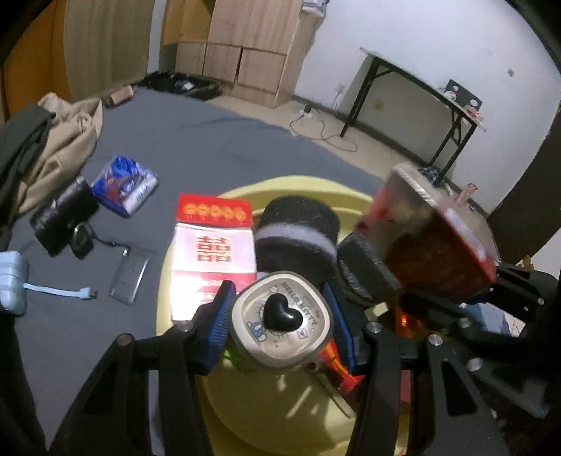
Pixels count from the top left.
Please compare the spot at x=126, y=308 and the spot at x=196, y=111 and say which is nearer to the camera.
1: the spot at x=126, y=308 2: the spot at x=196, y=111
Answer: 1: the spot at x=126, y=308
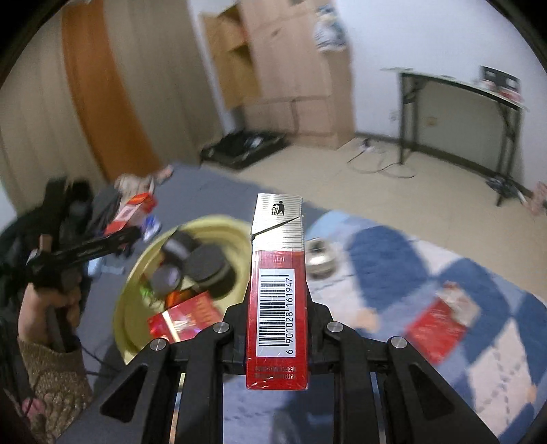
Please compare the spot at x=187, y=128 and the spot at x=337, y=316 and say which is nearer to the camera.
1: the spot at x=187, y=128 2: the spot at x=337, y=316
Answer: 2: the spot at x=337, y=316
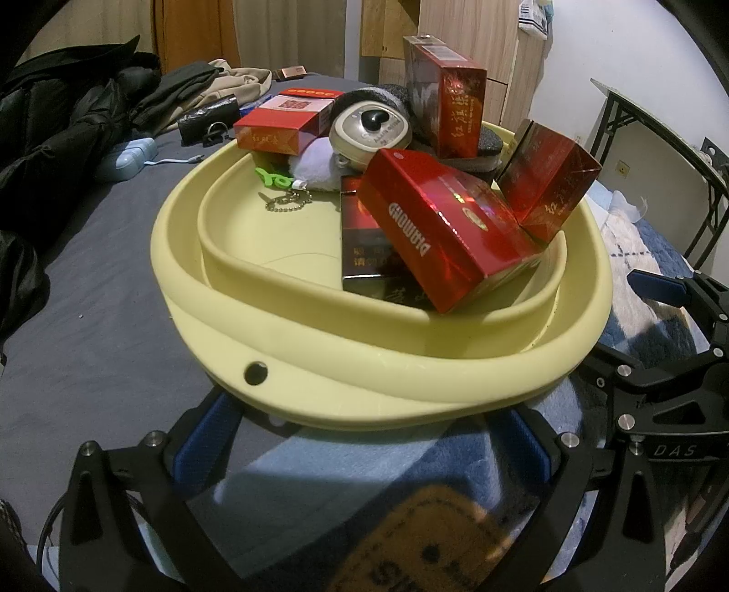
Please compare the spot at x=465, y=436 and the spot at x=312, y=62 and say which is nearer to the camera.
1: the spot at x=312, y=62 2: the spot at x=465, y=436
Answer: 2: the spot at x=465, y=436
